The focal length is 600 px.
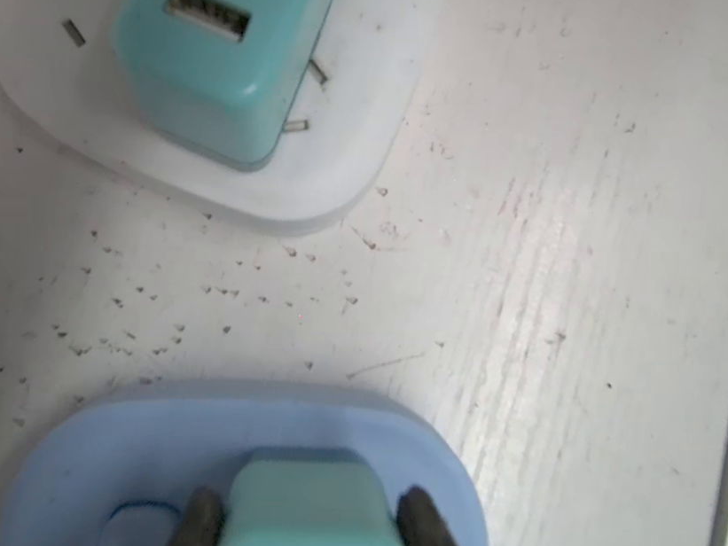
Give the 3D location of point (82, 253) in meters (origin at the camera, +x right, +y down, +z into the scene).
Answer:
(-0.074, -0.005, 0.150)

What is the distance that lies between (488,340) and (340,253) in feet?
0.142

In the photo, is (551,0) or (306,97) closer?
(306,97)

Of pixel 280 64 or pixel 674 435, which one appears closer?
pixel 280 64

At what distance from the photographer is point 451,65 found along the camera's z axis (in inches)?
6.47

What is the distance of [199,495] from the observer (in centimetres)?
9.5

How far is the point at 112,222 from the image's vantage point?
152 mm

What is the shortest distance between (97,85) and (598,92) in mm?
133

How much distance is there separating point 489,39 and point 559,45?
2.0 cm

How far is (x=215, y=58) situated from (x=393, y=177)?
3.29 inches

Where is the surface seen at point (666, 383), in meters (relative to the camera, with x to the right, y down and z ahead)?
(0.076, 0.024, 0.167)

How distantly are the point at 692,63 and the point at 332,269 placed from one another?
116 millimetres

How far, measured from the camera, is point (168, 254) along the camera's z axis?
6.02 inches

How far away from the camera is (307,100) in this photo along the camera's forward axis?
12.8 centimetres

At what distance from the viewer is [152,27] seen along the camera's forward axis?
0.081 m

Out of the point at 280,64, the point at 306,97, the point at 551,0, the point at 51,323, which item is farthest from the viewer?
the point at 551,0

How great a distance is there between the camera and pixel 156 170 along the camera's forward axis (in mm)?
125

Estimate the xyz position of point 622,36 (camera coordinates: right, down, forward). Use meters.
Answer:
(0.073, -0.064, 0.171)

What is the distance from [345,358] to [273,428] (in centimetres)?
3.5

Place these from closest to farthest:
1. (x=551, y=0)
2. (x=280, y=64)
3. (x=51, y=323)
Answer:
(x=280, y=64), (x=51, y=323), (x=551, y=0)

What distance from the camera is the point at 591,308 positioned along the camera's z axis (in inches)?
6.52

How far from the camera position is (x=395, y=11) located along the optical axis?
13.1cm

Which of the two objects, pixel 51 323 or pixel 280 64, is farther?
pixel 51 323
